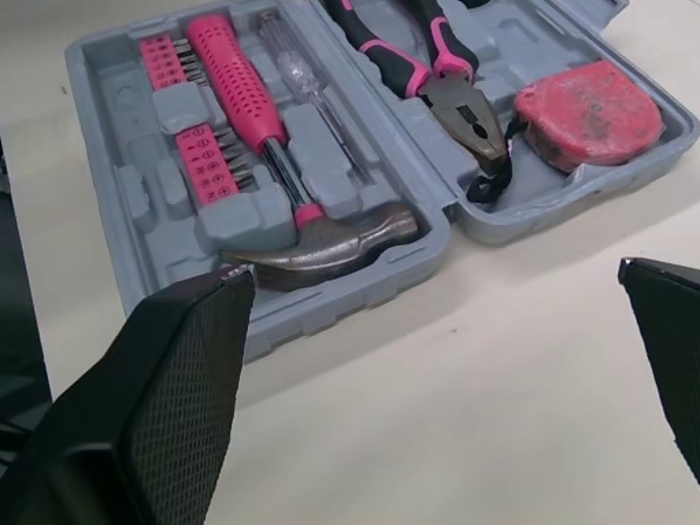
- Is a left pan the correct fix for the tape measure being off-centre?
= no
- Within the frame, could more equal-width items be lined up side by side to the left of the tape measure than to its right?
= yes
